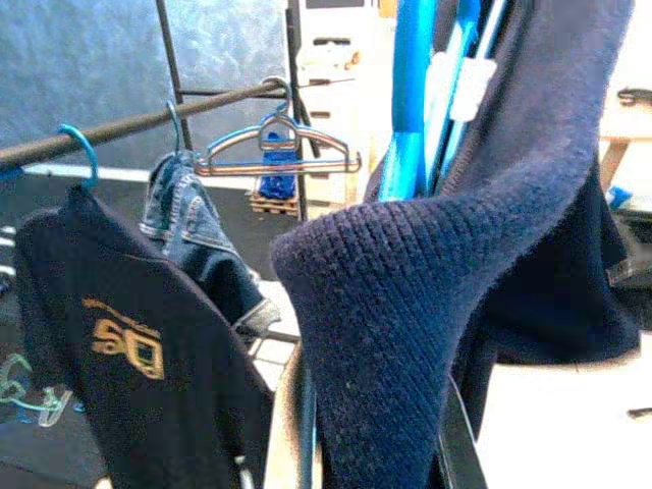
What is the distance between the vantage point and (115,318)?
0.46 metres

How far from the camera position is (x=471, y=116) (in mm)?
103

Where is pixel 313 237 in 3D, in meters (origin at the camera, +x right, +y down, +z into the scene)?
(-0.002, 0.000, 0.059)

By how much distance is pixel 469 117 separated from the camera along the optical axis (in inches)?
4.06

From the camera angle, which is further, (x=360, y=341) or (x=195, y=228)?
(x=195, y=228)

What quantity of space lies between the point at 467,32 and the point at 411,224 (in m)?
0.09

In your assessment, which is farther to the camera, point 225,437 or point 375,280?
point 225,437

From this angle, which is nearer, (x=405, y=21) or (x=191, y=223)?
(x=405, y=21)

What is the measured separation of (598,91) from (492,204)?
0.04m

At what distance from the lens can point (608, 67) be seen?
84mm

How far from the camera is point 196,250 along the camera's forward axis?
1.568 ft

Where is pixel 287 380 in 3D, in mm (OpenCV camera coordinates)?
(-7, 26, 76)

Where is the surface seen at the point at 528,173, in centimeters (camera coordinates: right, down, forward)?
(3.2, -1.1, 6.6)

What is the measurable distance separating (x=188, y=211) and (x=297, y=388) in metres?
0.44

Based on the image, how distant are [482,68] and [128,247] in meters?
0.40

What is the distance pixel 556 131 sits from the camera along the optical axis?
7.5 centimetres

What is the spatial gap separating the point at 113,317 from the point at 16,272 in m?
0.11

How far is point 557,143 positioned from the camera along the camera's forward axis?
0.07 metres

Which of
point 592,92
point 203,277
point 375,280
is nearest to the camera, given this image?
point 375,280

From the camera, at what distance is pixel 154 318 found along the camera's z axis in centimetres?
44.6

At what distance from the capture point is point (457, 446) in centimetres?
6.4

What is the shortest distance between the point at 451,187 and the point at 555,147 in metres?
0.03

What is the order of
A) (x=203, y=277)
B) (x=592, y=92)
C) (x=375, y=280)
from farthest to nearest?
(x=203, y=277) > (x=592, y=92) > (x=375, y=280)
